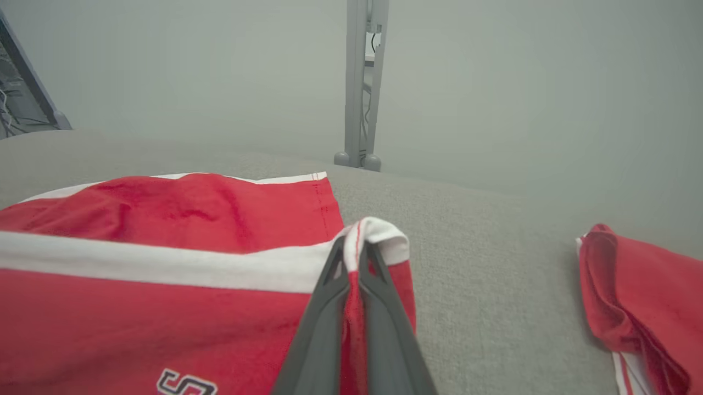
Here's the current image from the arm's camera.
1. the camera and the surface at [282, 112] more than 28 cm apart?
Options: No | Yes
Yes
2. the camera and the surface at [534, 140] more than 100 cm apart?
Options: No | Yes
No
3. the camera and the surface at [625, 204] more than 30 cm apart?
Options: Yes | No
Yes
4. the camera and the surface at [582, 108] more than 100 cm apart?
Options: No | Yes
No
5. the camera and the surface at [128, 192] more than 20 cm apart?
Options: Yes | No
Yes
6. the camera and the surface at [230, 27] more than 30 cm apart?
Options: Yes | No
Yes
